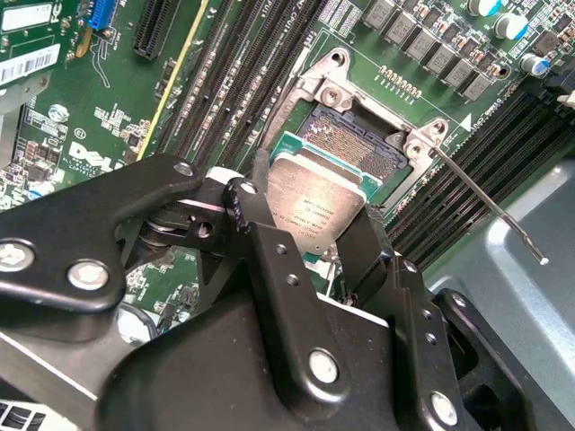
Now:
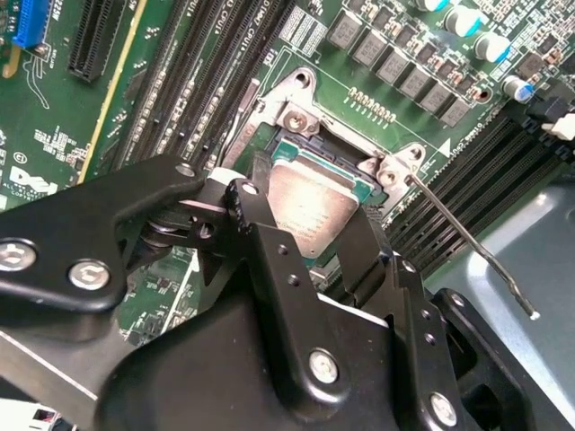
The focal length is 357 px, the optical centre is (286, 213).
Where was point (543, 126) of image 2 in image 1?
[558, 98]
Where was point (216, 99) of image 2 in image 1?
[259, 77]
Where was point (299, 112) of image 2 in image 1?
[335, 88]
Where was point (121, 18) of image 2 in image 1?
[179, 4]
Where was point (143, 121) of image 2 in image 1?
[192, 98]
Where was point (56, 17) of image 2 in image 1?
[123, 4]
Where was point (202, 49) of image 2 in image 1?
[249, 31]
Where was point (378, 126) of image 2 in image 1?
[405, 102]
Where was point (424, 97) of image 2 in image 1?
[448, 73]
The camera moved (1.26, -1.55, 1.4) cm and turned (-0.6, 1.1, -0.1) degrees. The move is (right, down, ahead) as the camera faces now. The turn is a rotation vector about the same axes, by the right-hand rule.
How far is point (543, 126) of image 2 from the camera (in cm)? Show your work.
In image 1: (558, 98)
Lens distortion: small
With the camera's turn undone = (558, 98) rotated by (0.6, -1.1, 0.1) degrees = (548, 96)
Shift in y = 96 − 126 = -30 px
Pixels from centre = 96 − 213 = -117 px
Depth = (focal length × move down − pixels from centre × move ahead) ÷ shift = (357 × (-1.55) − (-117) × 1.4) ÷ (-30) = (-553.35 − (-163.8)) ÷ (-30) = -389.55 ÷ (-30) = 13.0 cm
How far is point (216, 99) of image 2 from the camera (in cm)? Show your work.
In image 1: (259, 77)
Lens distortion: small
With the camera's turn undone = (259, 77) rotated by (0.6, -1.1, 0.1) degrees = (252, 72)
Shift in x = 252 − 216 = 36 px
Pixels from centre = 252 − 286 = -34 px
Depth = (focal length × move right − pixels from centre × move ahead) ÷ shift = (357 × 1.26 − (-34) × 1.4) ÷ 36 = (449.82 − (-47.6)) ÷ 36 = 497.42 ÷ 36 = 13.8 cm
